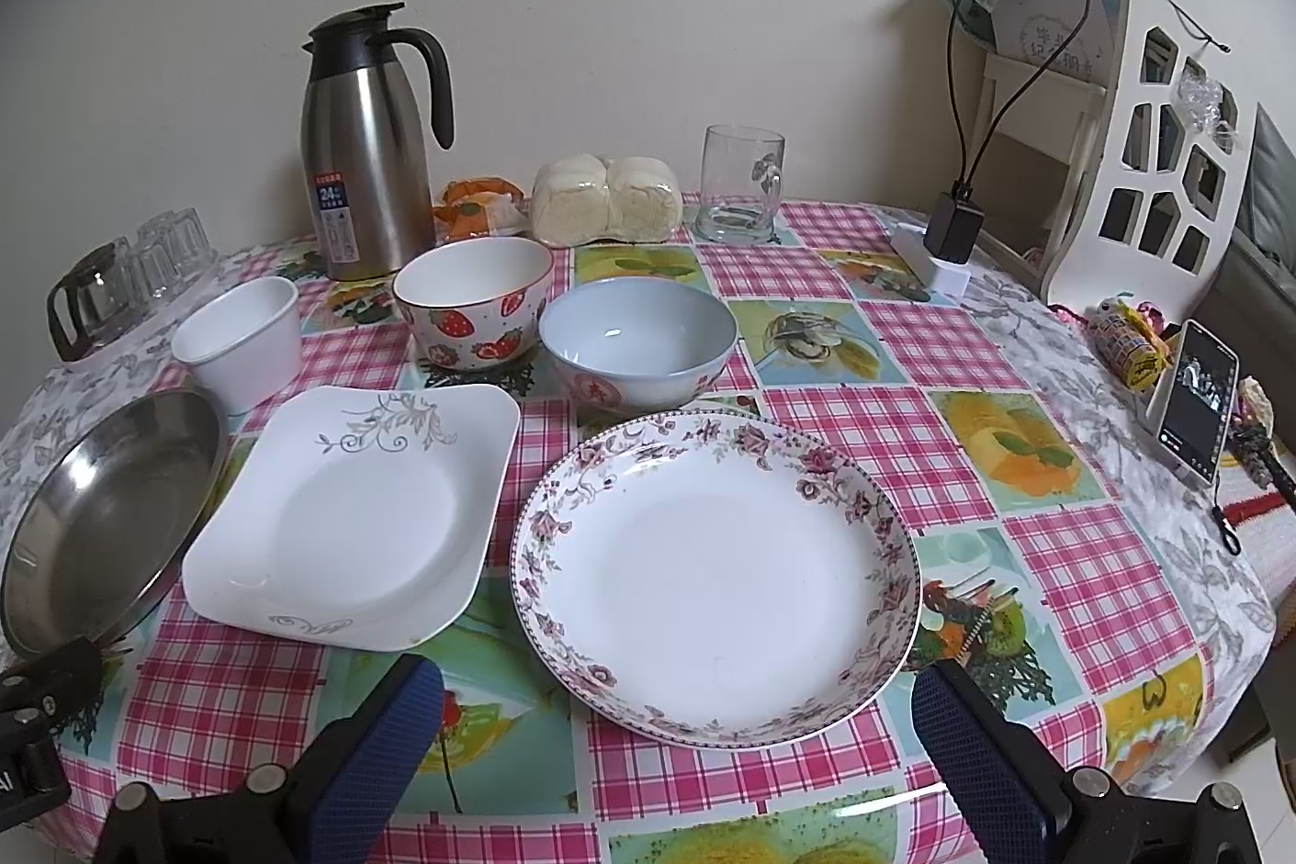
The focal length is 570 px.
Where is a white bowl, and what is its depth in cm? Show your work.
Location: (629, 342)
Endpoints: (544, 343), (734, 343)
Size in the image = 734 - 544 = 190 px
Real size ≈ 10.9 cm
Distance = focal length * real size / size in the image = 570 * 10.9 / 190 = 32.7 cm
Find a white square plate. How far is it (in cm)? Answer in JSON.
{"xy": [354, 524], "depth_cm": 25.9}
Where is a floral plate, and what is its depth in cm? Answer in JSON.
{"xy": [716, 582], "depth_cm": 25.2}
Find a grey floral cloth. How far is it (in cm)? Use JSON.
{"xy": [1084, 379], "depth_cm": 41.7}
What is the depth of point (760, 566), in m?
0.260
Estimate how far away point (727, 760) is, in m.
0.198
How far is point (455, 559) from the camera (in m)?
0.241
